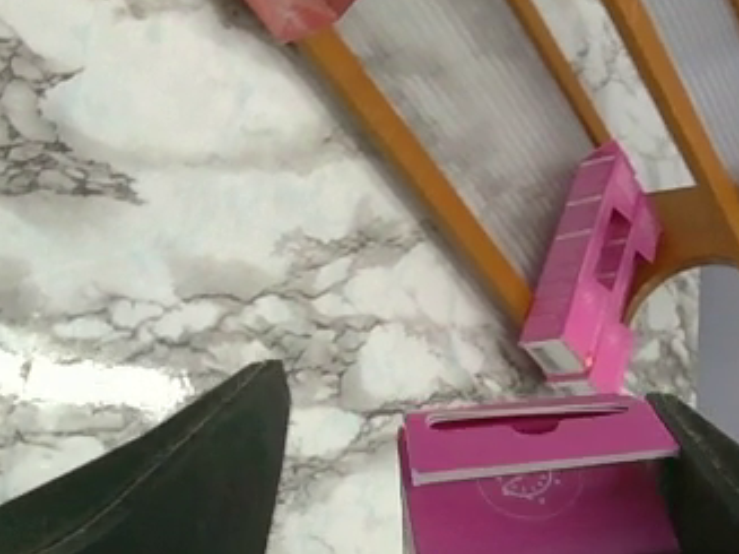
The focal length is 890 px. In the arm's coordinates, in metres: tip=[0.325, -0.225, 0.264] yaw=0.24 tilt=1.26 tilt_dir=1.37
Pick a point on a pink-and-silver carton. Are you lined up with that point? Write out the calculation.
Pink-and-silver carton: at (541, 543)
Going straight down, the gripper lands at: (460, 418)
Offset right in the image ≈ -0.013 m, after correcting for the viewing angle (in raw pixels, the point is right of the landing spot)
Offset up in the image ≈ -0.018 m
Image right, in the arm's axes = (cos(yaw), sin(yaw)) = (cos(0.24), sin(0.24)) = (0.971, 0.238)
Image up, in the arm's axes = (-sin(yaw), cos(yaw)) = (-0.238, 0.971)
Move = offset right × image right + offset up × image up = -0.013 × (0.971, 0.238) + (-0.018) × (-0.238, 0.971) = (-0.008, -0.021) m
New position = tip + move = (0.325, -0.225) + (-0.008, -0.021) = (0.317, -0.246) m
Length of the move = √((-0.008)² + (-0.021)²) = 0.022 m
Lined up (within 0.02 m)? 0.022 ≥ 0.02, so no
